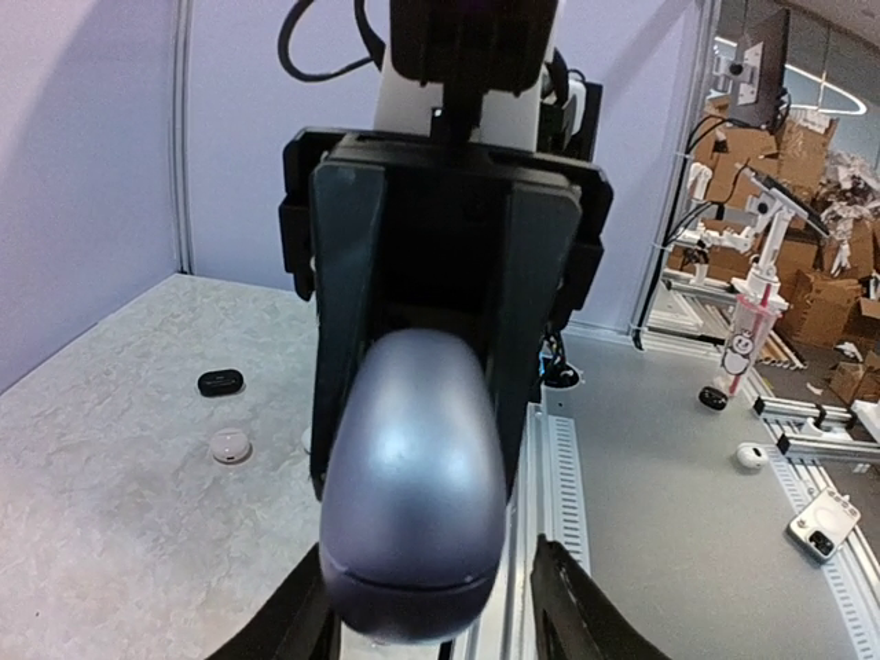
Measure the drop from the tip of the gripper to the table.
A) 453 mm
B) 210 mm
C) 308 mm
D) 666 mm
C

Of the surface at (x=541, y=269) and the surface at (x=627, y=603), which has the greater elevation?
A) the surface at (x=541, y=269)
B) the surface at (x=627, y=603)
A

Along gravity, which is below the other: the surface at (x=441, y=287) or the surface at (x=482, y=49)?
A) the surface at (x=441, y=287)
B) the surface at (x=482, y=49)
A

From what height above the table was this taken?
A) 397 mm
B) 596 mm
A

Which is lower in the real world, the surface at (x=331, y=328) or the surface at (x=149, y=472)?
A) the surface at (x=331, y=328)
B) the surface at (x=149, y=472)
B

